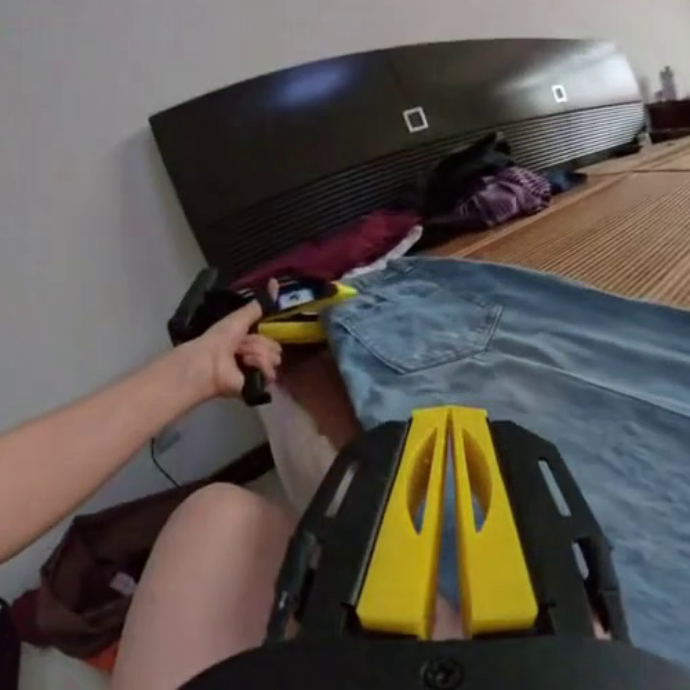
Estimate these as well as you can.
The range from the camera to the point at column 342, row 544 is 7 cm.
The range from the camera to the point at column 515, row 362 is 31 cm.
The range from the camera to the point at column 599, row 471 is 18 cm.
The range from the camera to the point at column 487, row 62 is 112 cm.
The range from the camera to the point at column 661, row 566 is 12 cm.
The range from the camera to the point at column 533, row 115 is 119 cm.
